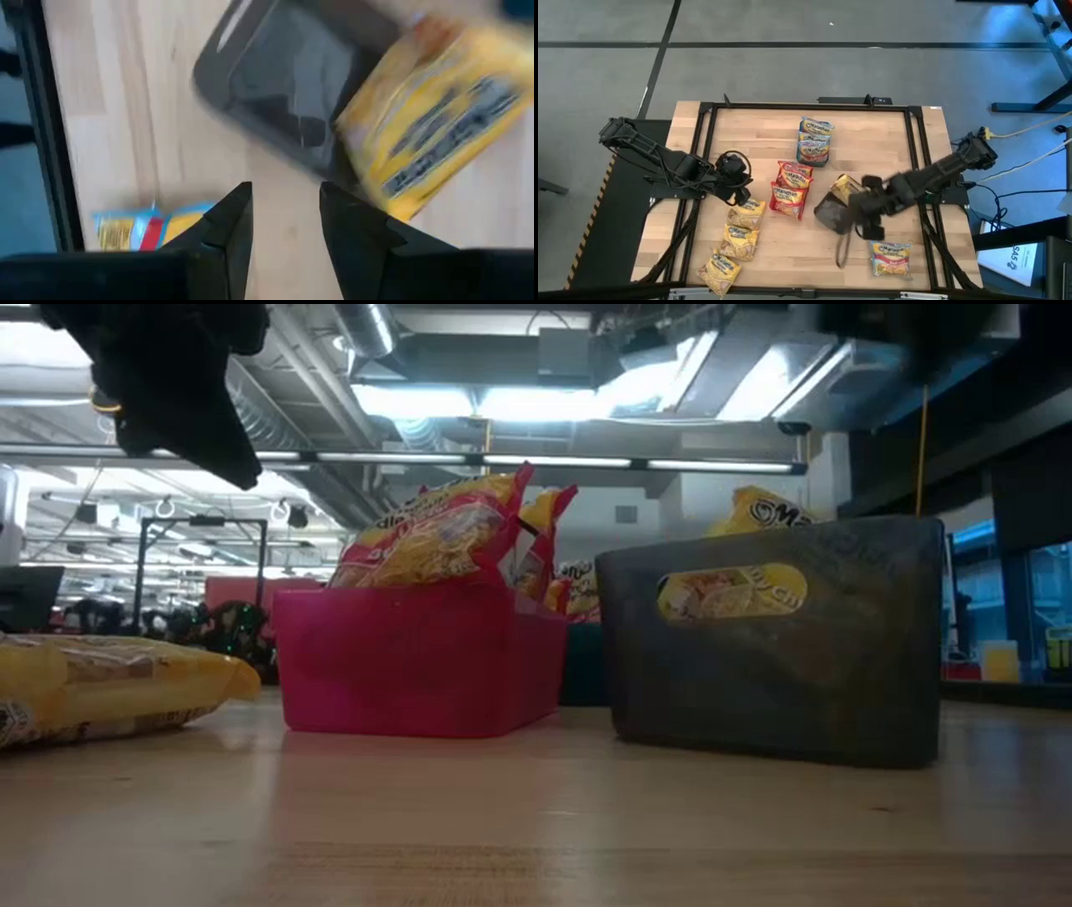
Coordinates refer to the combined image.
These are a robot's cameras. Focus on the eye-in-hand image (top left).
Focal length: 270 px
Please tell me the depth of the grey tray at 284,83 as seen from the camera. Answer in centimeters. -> 26.7 centimeters
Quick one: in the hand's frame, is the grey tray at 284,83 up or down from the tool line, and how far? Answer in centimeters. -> 2.3 centimeters up
